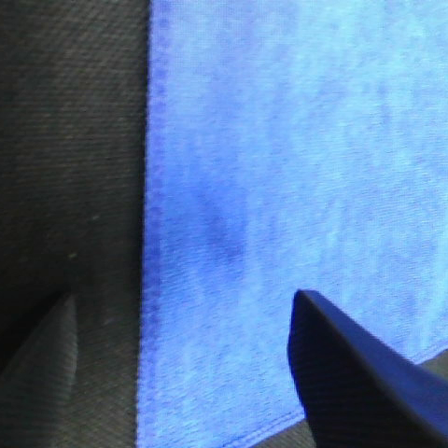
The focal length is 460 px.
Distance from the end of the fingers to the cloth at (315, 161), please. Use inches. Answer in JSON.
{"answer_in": 3.0}

